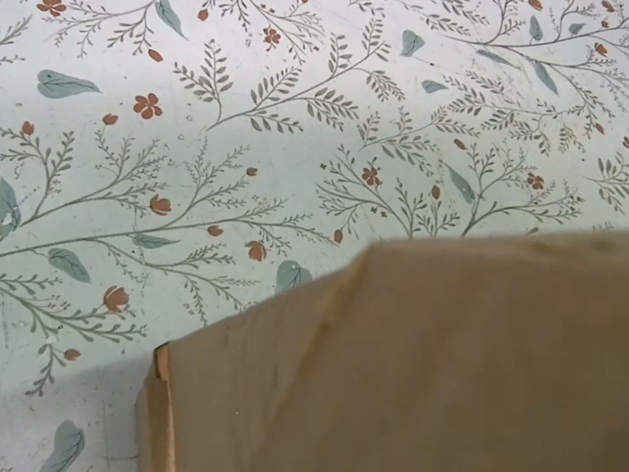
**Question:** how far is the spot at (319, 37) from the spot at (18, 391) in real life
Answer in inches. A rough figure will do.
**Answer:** ~11 in

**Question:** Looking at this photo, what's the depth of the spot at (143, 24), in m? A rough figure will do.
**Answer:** It's roughly 0.33 m from the lens.

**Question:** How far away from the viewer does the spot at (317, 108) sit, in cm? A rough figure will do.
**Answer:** About 36 cm.

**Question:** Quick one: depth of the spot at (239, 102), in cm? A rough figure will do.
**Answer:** 33 cm or so.

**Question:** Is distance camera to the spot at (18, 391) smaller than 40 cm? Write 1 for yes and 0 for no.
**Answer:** 1

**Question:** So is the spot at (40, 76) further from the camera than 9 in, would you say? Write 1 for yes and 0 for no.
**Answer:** 1

